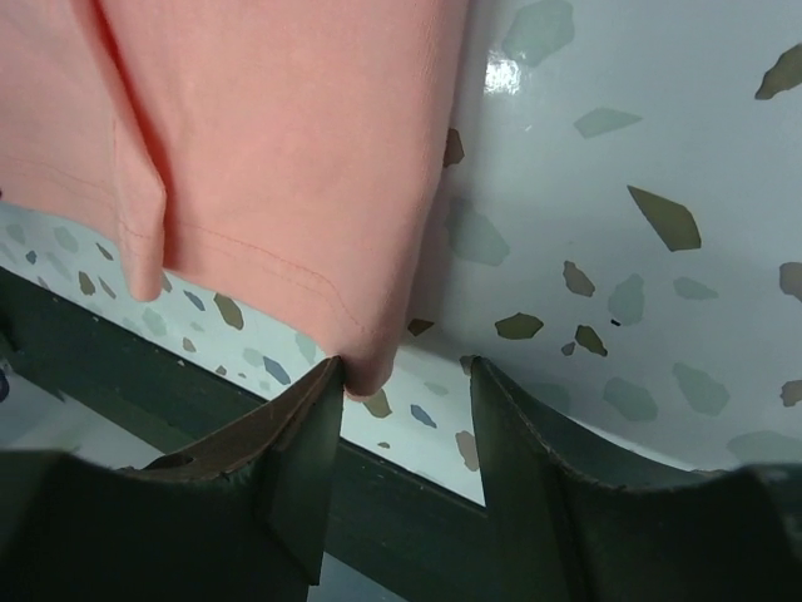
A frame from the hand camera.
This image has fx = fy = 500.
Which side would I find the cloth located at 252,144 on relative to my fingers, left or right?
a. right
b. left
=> b
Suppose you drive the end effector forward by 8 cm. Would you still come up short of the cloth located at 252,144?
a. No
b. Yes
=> a
